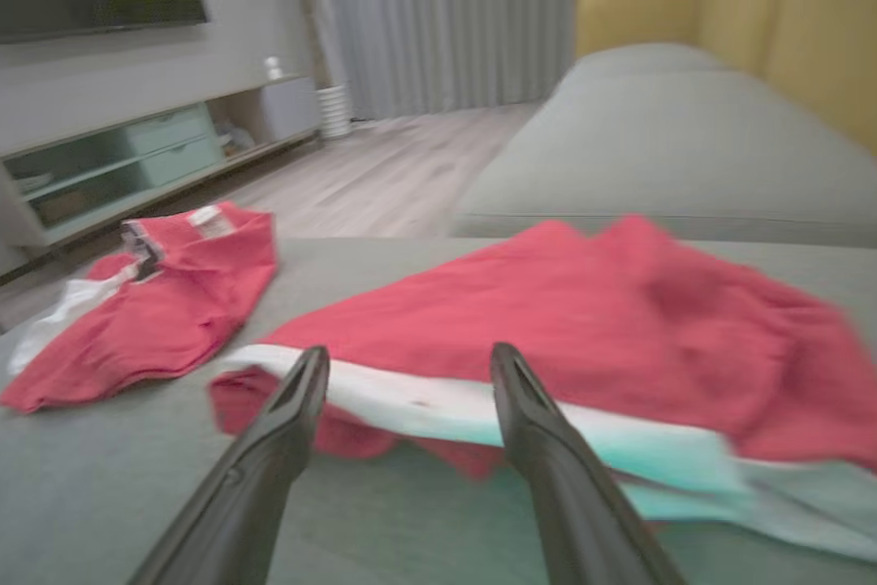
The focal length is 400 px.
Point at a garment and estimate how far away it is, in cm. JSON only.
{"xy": [141, 322], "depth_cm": 29.3}
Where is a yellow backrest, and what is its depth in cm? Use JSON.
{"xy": [835, 49], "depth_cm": 69.5}
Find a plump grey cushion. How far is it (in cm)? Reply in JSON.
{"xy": [665, 139], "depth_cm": 57.2}
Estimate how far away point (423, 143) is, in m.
2.54
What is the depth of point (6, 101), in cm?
160.9
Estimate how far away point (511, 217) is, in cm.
53.4
